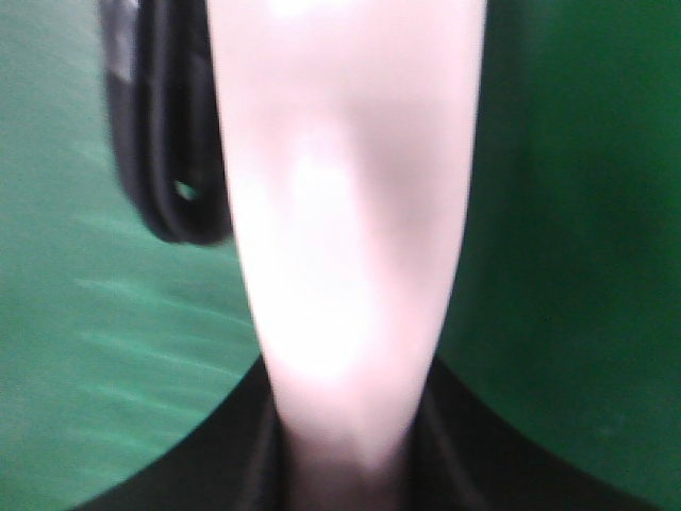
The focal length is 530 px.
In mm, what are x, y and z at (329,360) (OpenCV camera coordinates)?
(-2, 20, 87)

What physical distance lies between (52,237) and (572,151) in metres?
0.157

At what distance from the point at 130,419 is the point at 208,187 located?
0.368 ft

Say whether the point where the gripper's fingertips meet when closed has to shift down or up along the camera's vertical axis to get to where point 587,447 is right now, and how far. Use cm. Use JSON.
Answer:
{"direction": "down", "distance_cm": 4.5}

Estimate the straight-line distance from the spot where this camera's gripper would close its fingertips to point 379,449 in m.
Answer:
0.030

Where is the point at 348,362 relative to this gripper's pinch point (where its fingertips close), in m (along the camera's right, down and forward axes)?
(0.001, -0.009, -0.033)

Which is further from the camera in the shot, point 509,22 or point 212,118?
point 509,22

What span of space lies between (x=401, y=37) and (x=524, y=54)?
0.079 meters

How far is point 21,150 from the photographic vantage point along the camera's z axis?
15.2cm

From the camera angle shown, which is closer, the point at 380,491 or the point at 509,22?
the point at 380,491

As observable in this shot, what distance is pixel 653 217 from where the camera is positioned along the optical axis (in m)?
0.156

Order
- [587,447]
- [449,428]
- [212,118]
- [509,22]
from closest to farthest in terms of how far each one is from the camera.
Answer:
[449,428] < [212,118] < [509,22] < [587,447]

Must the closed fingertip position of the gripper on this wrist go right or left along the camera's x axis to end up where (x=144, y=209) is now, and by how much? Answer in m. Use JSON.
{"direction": "left", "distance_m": 0.045}

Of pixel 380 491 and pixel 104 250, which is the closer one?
pixel 380 491

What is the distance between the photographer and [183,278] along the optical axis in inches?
6.59

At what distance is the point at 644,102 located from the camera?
0.144 meters

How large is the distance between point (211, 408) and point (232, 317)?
0.124ft

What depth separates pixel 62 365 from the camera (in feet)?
0.595

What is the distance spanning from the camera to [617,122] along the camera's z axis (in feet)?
0.480

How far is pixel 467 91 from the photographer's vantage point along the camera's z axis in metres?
0.085

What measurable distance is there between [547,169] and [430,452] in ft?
0.326

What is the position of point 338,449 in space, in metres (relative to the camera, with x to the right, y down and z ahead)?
(-0.001, 0.037, 0.091)

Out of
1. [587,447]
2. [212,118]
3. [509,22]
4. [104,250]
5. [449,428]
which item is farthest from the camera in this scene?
[587,447]

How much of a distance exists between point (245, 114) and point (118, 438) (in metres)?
0.159

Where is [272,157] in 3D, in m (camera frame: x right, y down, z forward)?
(-0.011, -0.012, 0.081)

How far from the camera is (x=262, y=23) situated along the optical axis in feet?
0.245

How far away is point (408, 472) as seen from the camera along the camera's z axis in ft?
0.322
